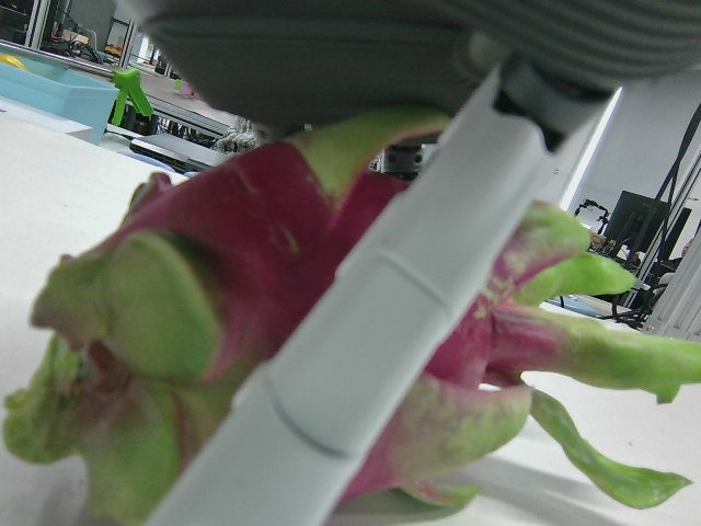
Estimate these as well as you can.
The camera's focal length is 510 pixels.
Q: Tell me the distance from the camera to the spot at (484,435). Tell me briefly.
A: Around 10.2 centimeters.
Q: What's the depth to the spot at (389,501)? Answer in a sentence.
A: That's 16.5 centimeters.
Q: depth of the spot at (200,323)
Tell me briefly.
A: About 7.5 centimeters from the camera.
